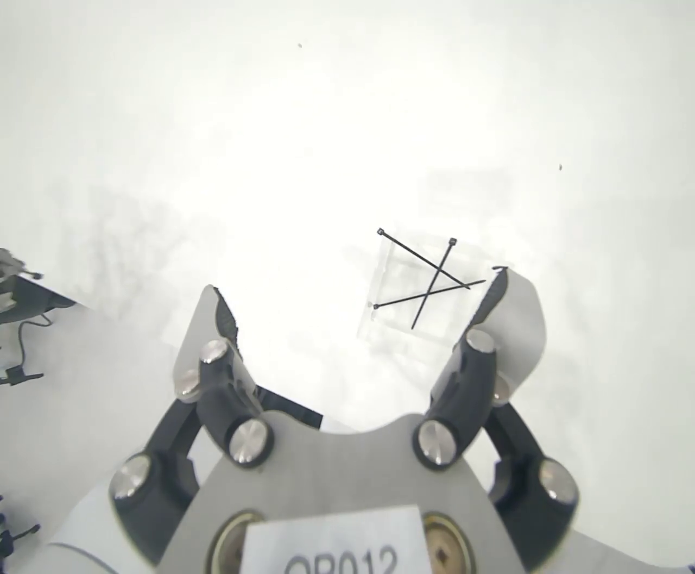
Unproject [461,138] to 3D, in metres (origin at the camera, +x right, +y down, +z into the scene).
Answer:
(0.089, -0.111, 0.200)

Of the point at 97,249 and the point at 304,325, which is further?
the point at 97,249

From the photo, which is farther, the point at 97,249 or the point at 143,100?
the point at 97,249

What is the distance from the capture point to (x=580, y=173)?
0.182 meters

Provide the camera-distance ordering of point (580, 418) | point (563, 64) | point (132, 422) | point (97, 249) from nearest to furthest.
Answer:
point (563, 64)
point (580, 418)
point (97, 249)
point (132, 422)

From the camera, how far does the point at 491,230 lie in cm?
20.4

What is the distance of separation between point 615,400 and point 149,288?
0.510m

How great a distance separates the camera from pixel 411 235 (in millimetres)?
221

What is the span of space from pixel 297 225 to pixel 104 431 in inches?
104.57

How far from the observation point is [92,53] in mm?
294

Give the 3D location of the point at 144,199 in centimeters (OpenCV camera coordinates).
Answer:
(-26.5, -9.6, 30.7)

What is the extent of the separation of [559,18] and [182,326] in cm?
46.9

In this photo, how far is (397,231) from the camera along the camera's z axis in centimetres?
22.5

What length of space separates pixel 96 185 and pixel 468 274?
481 millimetres

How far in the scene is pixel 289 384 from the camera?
282 millimetres

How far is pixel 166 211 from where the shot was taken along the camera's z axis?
299 millimetres

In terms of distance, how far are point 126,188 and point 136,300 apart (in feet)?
0.496

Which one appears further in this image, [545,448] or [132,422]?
[132,422]

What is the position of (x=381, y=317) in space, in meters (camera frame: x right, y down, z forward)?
(0.030, 0.040, 0.240)

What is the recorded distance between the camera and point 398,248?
22.6cm

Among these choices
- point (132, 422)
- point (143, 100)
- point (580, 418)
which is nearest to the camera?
point (580, 418)

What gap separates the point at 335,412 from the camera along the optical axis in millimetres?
270

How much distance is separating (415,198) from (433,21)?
5.31 inches
